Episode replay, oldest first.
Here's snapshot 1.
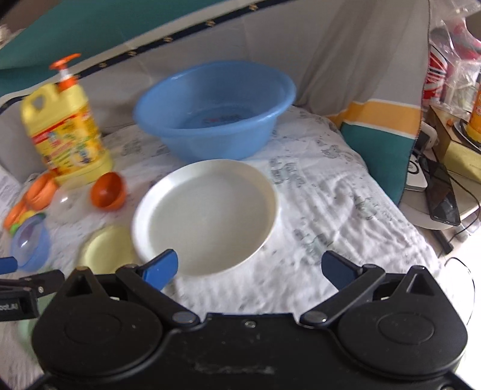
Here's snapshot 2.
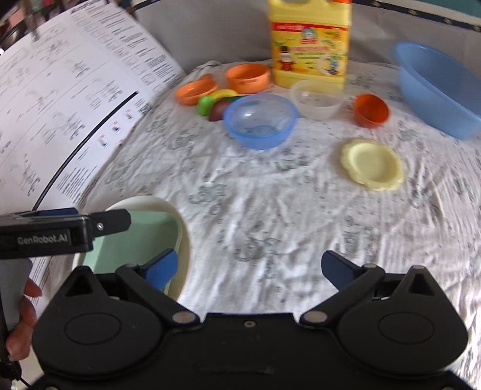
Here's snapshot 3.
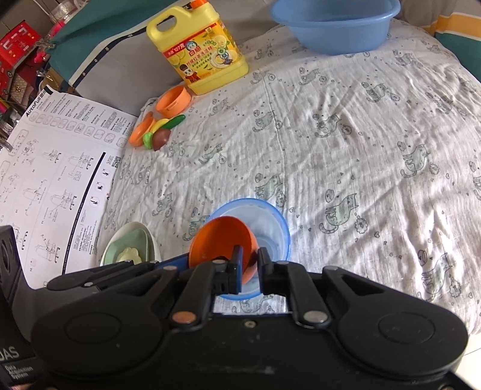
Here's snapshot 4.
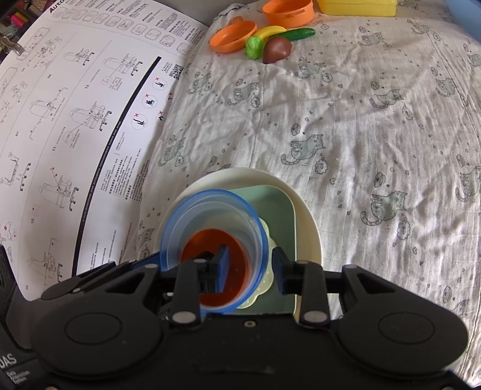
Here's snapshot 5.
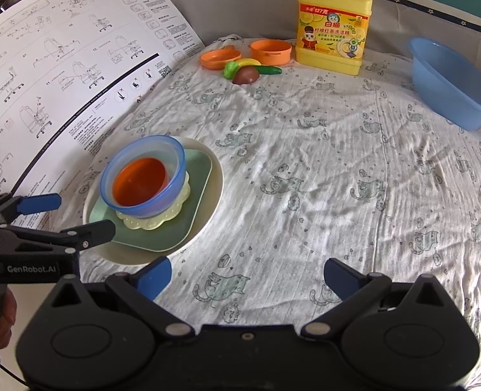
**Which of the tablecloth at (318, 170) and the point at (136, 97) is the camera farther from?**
The point at (136, 97).

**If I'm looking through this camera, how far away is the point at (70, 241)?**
About 13.1cm.

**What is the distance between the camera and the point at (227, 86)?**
About 41.6cm.

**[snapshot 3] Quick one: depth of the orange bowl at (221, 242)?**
About 17.2cm.

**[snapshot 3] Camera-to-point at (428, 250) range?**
About 16.0cm.

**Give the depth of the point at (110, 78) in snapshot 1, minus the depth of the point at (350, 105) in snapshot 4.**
18.0cm.

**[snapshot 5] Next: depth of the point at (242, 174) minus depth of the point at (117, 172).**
About 4.2cm.

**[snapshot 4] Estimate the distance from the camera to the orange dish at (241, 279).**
About 14.5cm.

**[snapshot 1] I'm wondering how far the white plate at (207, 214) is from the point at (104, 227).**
About 16.4cm.

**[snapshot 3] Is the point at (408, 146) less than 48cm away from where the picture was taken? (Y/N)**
Y.

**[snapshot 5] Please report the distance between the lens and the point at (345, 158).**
About 29.4cm.

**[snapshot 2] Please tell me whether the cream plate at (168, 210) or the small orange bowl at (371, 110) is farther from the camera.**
The small orange bowl.

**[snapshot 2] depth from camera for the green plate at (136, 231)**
About 26.0cm.

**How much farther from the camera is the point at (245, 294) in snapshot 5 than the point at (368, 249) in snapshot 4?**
3.5cm.

